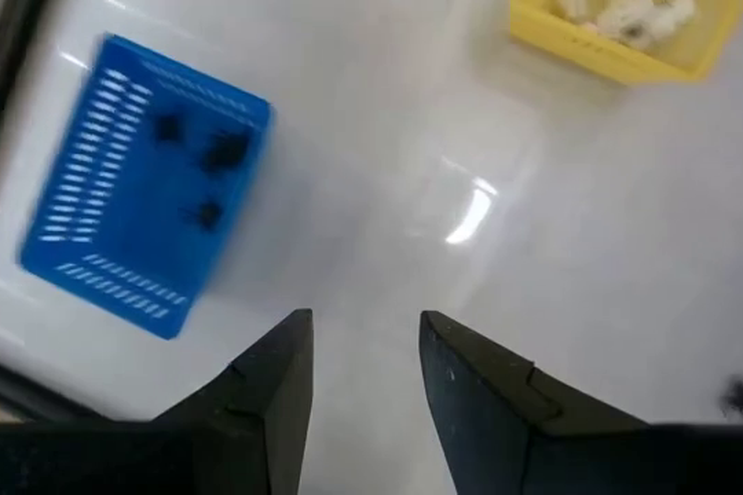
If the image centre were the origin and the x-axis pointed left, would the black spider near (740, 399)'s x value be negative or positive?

negative

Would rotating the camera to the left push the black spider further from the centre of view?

yes

